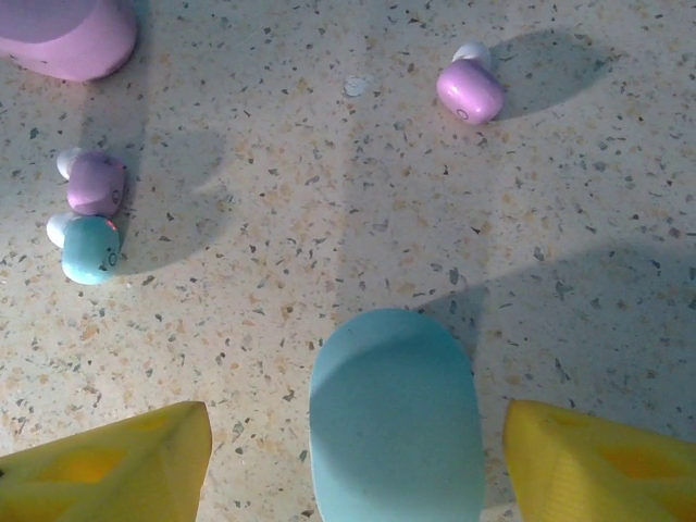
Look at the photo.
From the lens, point (17, 313) is about 139mm away.
The pale blue case at (394, 371) appears at a camera distance of 99mm.
Relative to the camera, the desk at (327, 218) sits at a depth of 136mm.
Of point (668, 315) and point (521, 30), the one farther from the camera is point (521, 30).
From the lens, point (79, 274) is about 128mm away.
For point (226, 59) versus point (555, 239), closer to the camera is point (555, 239).
